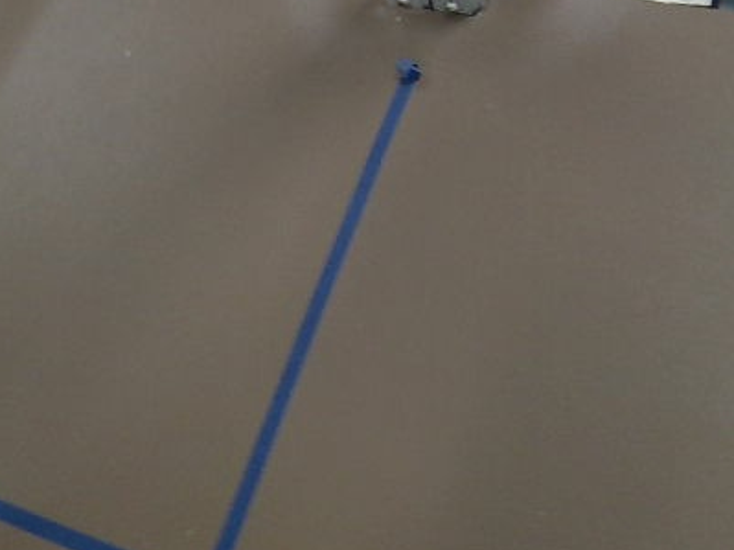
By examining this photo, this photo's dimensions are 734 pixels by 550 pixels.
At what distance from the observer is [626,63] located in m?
0.502

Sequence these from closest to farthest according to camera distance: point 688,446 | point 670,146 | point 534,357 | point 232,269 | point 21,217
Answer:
1. point 688,446
2. point 534,357
3. point 670,146
4. point 232,269
5. point 21,217

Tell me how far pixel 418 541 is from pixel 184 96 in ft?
1.076

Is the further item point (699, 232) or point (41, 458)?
point (41, 458)

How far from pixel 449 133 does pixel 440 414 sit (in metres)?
0.173

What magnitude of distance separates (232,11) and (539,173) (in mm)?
252

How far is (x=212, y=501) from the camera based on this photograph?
17.52 inches

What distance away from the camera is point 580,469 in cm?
41.0

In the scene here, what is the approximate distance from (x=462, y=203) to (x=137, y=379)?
0.212m

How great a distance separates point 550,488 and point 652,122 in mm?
215

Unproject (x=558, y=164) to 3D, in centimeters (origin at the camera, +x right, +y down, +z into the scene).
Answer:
(10.9, -6.3, 48.4)

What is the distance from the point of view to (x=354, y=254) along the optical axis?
489 millimetres

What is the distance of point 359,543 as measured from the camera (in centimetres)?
41.9

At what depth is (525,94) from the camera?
0.508 metres

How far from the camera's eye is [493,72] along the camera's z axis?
0.520 metres

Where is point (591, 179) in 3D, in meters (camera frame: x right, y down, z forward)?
(0.125, -0.053, 0.475)

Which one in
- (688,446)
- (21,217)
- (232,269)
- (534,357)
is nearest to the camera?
(688,446)

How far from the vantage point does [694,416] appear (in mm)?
409

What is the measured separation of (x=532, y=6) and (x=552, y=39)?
0.029 m

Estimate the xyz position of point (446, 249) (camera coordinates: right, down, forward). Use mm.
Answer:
(44, -14, 478)

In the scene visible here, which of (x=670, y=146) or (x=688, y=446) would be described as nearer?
(x=688, y=446)

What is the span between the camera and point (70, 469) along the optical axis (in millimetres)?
471

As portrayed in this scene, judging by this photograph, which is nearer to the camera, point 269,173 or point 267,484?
point 267,484
